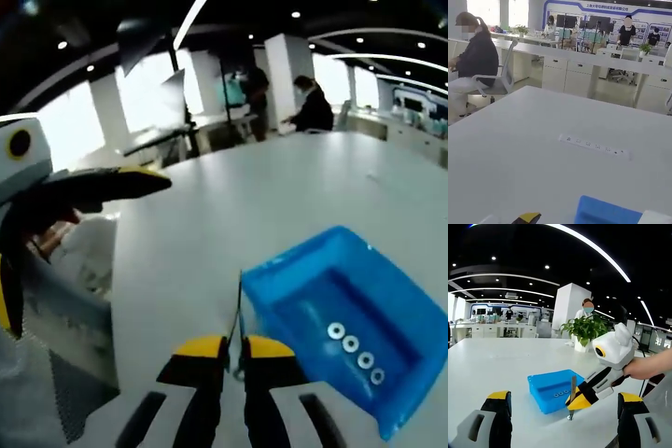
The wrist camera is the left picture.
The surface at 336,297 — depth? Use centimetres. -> Approximately 16.7 cm
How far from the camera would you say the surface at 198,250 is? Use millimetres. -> Approximately 272 mm
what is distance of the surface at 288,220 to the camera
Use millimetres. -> Approximately 291 mm
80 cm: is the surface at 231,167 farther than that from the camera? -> No
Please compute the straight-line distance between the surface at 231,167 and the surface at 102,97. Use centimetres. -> Approximately 400.4 cm
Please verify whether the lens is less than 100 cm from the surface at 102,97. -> No
